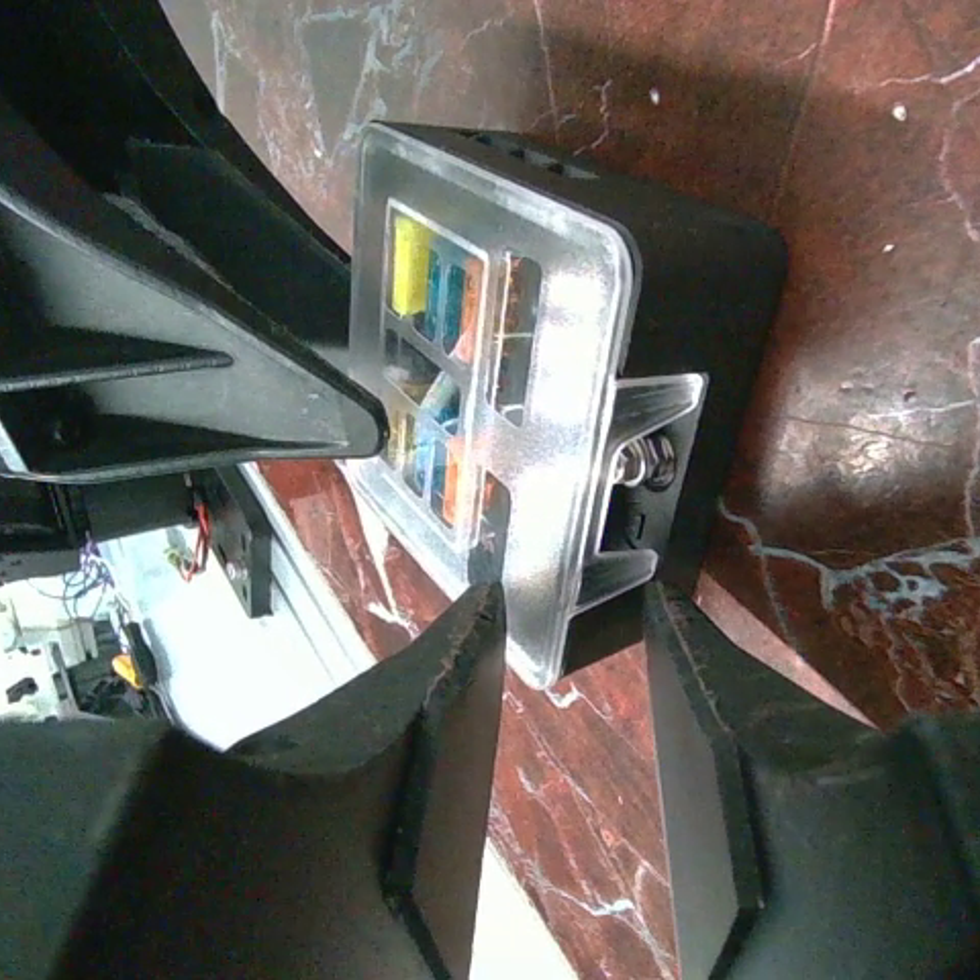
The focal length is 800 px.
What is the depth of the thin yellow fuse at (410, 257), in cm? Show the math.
True size ≈ 1.7 cm
Endpoints: (407, 315), (413, 222)
Size in the image = √((413 - 407)² + (315 - 222)²) = 93 px
Distance from the camera = focal length × true size / size in the image = 800 × 1.7 / 93 = 14.6 cm
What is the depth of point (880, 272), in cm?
11.5
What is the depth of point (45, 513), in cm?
38.2
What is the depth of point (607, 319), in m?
0.110
